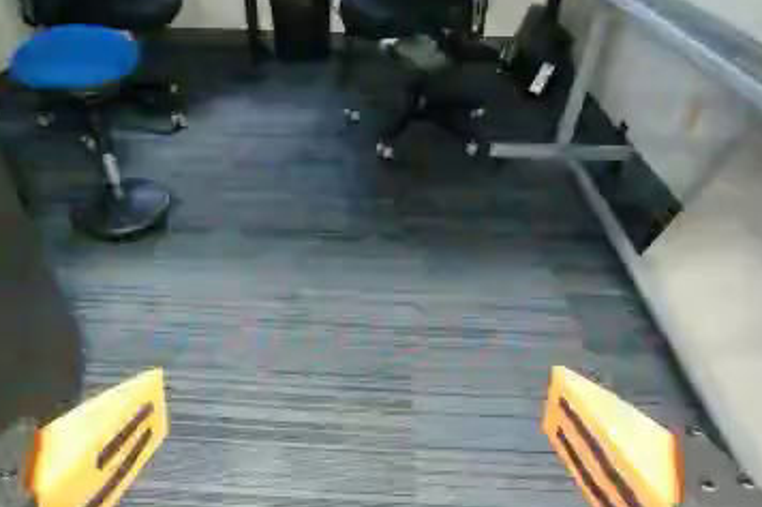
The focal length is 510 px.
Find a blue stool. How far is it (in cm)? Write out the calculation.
Location: (75, 65)
Edges: (66, 27), (114, 240)
Size in pixels = √((114 - 66)² + (240 - 27)²) = 218 px
True size ≈ 60.3 cm
Depth = focal length × true size / size in pixels = 510 × 60.3 / 218 = 141.1 cm
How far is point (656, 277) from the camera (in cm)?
148.1
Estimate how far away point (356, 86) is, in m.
2.634
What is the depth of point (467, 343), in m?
1.343
